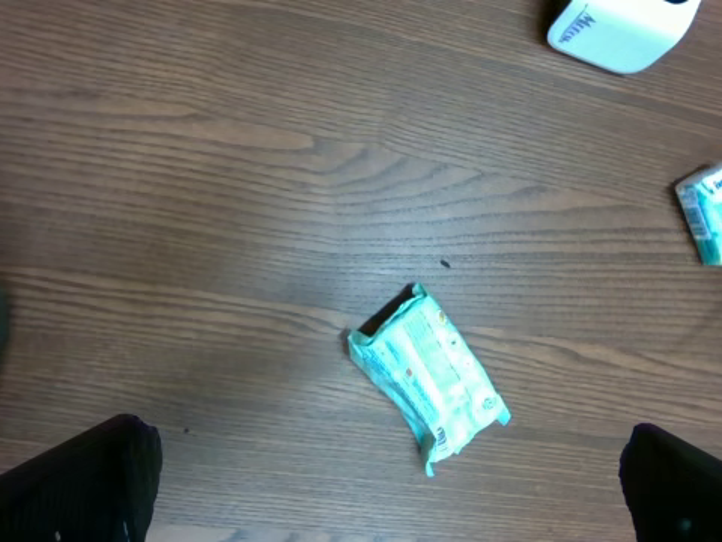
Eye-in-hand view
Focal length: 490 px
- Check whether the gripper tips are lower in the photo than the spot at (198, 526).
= no
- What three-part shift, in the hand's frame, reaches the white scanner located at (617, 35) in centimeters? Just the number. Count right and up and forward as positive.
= 16.9, 7.2, 32.8
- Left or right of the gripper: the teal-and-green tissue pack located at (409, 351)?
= right
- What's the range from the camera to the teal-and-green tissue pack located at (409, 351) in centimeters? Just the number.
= 33.7
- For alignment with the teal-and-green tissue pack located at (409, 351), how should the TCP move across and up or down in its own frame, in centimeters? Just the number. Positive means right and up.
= 1.5, -12.4
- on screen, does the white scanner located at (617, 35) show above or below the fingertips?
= above
